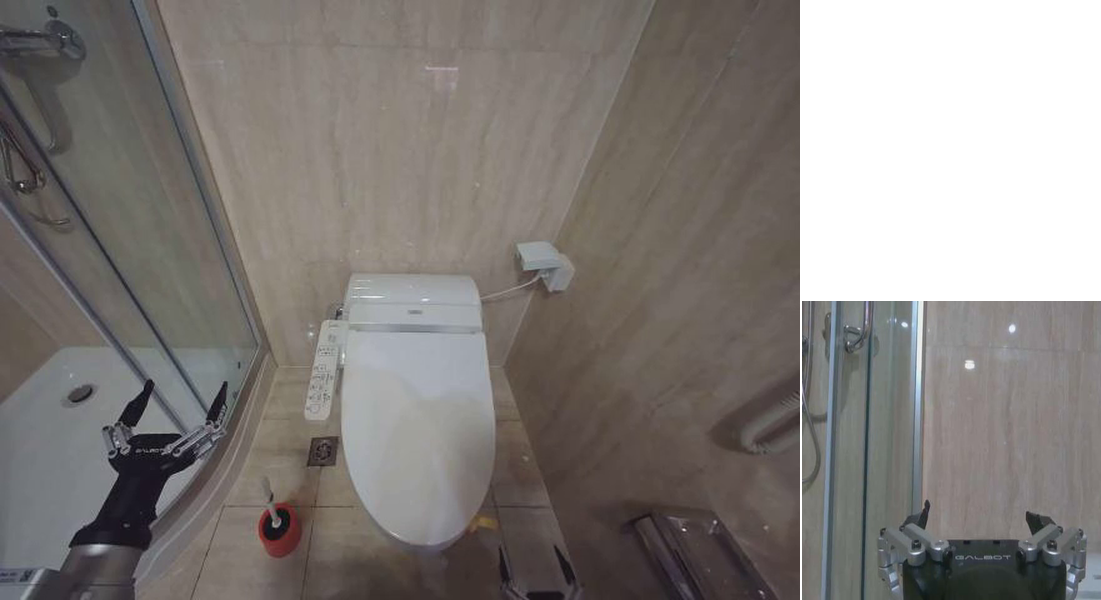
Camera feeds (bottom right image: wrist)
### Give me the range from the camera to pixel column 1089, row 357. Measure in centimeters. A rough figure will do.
It's about 81cm away.

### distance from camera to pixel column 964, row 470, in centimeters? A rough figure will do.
Maybe 81cm.

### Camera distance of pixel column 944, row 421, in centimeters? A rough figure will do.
Close to 84cm.

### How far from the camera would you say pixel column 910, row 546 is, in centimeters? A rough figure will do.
It's roughly 13cm from the lens.

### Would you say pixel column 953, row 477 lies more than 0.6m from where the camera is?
yes

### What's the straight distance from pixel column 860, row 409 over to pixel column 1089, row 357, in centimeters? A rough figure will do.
approx 89cm

